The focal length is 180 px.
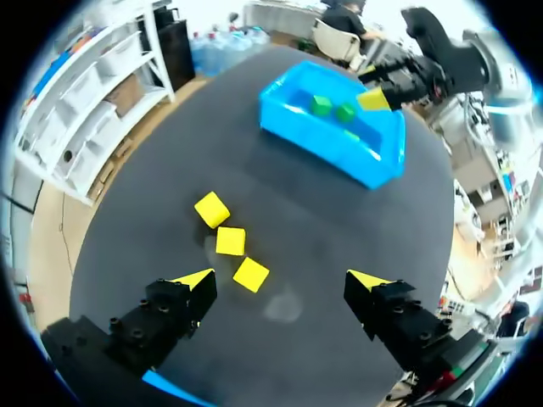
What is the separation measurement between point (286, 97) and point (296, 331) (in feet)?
1.24

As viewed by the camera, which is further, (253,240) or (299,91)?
(299,91)

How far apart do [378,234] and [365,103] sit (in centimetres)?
19.7

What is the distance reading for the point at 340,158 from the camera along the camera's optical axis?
0.25m

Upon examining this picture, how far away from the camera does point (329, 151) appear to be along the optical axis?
249 mm

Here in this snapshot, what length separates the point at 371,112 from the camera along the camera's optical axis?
0.29m

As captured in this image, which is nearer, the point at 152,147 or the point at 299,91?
the point at 152,147

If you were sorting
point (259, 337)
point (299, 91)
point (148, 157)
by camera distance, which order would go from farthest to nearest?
point (299, 91)
point (148, 157)
point (259, 337)

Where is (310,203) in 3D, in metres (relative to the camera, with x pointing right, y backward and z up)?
(0.043, -0.252, 0.006)

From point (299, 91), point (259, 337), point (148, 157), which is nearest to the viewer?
point (259, 337)

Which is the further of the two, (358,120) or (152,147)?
(358,120)

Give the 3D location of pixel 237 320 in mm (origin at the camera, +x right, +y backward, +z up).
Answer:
(-54, -191, -144)

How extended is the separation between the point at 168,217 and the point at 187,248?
53 millimetres

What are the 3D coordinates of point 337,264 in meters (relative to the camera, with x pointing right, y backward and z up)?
(0.080, -0.231, -0.080)

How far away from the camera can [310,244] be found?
235 mm

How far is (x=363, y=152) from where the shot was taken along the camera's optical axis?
214mm

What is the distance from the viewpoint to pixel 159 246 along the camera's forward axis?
7.94 inches

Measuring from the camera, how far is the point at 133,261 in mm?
187

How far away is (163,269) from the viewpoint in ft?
0.64

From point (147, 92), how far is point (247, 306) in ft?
5.62

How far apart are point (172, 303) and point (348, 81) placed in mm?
390

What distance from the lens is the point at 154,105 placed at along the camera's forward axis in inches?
43.36

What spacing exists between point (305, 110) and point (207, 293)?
331 mm
